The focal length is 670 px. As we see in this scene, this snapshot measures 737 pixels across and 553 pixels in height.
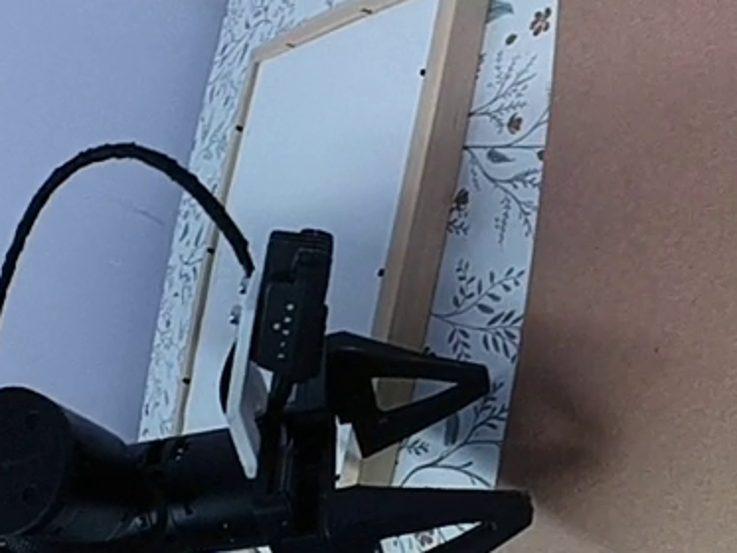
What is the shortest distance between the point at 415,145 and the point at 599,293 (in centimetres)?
16.2

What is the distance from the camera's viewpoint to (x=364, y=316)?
433 millimetres

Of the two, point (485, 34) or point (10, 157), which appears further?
point (10, 157)

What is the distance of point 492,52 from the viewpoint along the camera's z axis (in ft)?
1.234

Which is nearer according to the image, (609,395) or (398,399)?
(609,395)

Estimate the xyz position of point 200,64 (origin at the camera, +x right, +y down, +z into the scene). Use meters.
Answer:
(-0.240, -0.306, 0.916)

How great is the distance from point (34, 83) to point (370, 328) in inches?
25.41

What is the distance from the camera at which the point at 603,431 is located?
26.6 centimetres

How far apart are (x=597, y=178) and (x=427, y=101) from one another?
0.134 meters

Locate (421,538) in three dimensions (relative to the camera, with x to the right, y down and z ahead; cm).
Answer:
(3.0, 14.3, 35.0)

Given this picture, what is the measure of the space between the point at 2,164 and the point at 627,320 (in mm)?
794

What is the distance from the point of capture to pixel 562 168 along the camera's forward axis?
315mm

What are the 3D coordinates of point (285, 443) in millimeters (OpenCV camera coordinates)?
(-34, 68, 268)

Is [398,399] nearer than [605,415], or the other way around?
[605,415]

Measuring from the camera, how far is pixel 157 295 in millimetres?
909

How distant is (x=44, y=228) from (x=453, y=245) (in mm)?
648

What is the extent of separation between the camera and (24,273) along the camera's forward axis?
0.805 meters

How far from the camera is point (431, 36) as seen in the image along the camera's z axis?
40.2cm

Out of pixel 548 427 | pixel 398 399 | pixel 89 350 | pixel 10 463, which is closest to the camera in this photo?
pixel 10 463

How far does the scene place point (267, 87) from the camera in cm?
65.3

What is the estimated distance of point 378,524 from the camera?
222 millimetres

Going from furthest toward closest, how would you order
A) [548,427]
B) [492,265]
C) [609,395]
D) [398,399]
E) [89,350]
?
1. [89,350]
2. [398,399]
3. [492,265]
4. [548,427]
5. [609,395]

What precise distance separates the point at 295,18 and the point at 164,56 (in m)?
0.329
